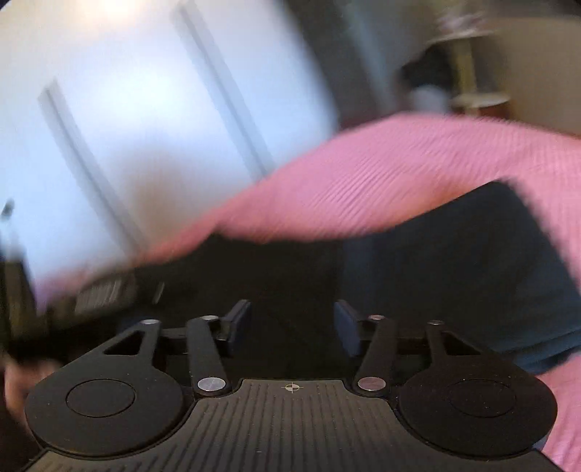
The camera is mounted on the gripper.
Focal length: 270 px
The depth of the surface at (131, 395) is 48 mm.
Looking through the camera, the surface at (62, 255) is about 1103 mm away.
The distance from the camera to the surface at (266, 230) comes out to 441 mm.
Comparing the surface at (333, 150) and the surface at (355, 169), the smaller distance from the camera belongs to the surface at (355, 169).
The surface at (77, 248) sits 1155 mm from the camera.
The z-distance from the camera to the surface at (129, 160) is 1171 mm.
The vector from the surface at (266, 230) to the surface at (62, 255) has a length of 1417 mm.
